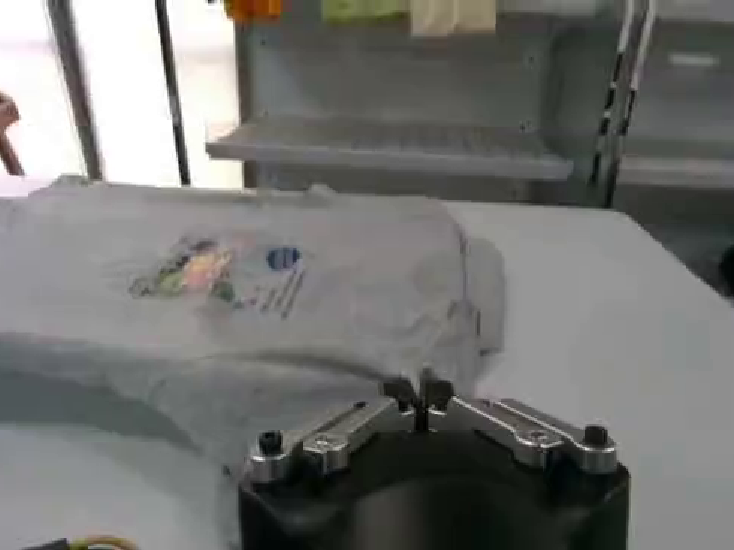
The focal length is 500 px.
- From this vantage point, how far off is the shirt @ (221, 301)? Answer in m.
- 0.430 m
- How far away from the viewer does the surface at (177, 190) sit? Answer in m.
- 0.709 m
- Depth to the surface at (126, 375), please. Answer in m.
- 0.315 m
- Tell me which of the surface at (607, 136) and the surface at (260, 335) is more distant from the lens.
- the surface at (607, 136)
